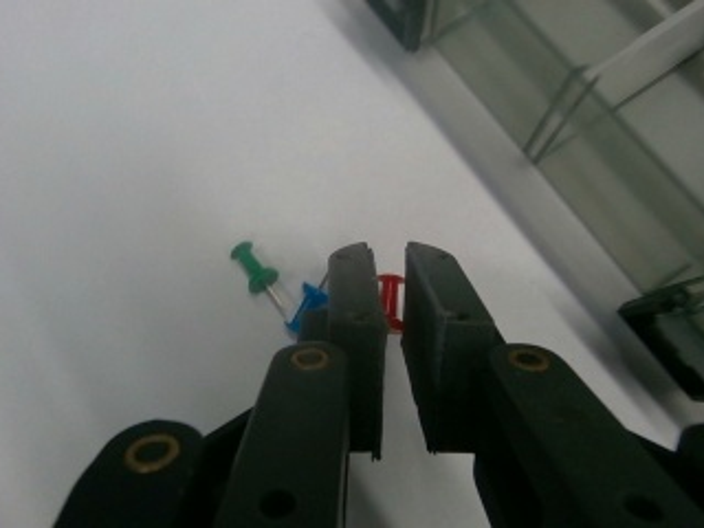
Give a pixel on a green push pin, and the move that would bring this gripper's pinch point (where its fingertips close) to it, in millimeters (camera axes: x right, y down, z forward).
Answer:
(254, 267), offset (-33, -5, 19)

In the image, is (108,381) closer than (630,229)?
No

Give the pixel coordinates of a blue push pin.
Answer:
(309, 302)

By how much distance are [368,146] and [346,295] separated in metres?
0.070

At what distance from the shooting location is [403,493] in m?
0.119

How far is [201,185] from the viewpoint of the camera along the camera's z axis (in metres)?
0.141

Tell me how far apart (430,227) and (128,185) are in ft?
0.296

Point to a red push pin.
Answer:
(390, 300)

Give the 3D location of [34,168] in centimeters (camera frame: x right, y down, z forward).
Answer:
(-9.8, -3.0, 14.5)

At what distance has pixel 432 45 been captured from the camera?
144mm

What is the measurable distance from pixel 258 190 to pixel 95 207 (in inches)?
1.95

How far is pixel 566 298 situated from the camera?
12.8 centimetres

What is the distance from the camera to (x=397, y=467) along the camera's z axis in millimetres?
121

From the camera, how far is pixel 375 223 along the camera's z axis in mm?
135

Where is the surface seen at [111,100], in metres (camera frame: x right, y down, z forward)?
(-0.076, -0.052, 0.149)

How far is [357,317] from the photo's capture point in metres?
0.078

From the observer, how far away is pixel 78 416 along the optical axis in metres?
0.128

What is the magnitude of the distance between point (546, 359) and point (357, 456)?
67 millimetres

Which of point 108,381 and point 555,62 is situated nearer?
point 555,62
